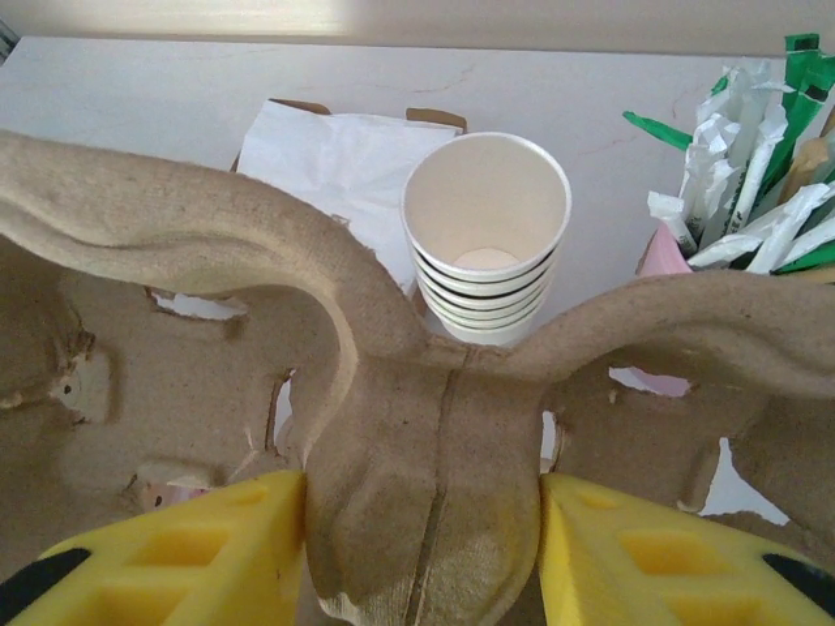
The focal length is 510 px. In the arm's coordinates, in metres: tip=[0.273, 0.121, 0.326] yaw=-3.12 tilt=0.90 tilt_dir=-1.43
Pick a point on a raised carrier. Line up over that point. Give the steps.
Raised carrier: at (431, 431)
Spot straight below the gripper: (422, 496)
Offset right in the image ≈ 0.003 m
Offset up in the image ≈ 0.009 m
Image right, in the arm's axes = (cos(yaw), sin(yaw)) = (cos(-3.12), sin(-3.12)) = (-1.000, -0.022)
Image up, in the arm's axes = (-sin(yaw), cos(yaw)) = (0.022, -1.000)
Move = offset right · image right + offset up · image up = 0.003 · (-1.000, -0.022) + 0.009 · (0.022, -1.000) = (-0.003, -0.009) m
Goal = tip + move = (0.273, 0.121) + (-0.003, -0.009) = (0.270, 0.112) m
Distance to move = √((-0.003)² + (-0.009)²) = 0.009 m
Lined up before moving (within 0.02 m)? 0.009 < 0.02, so yes
